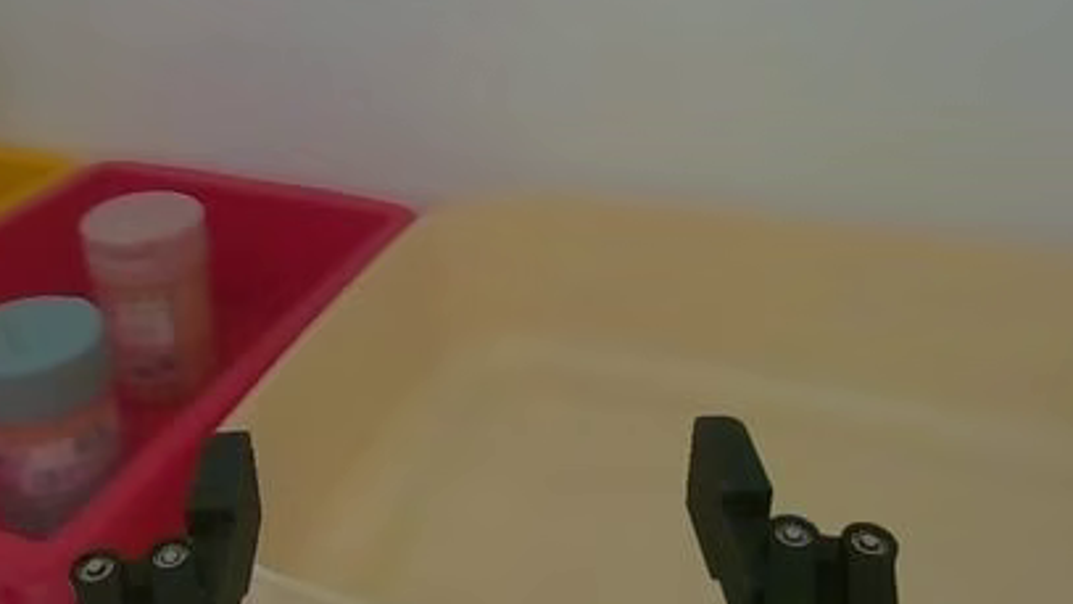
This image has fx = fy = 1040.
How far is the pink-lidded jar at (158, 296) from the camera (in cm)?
44.5
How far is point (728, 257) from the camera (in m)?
0.424
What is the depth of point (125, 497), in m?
0.290
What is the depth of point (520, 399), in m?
0.446
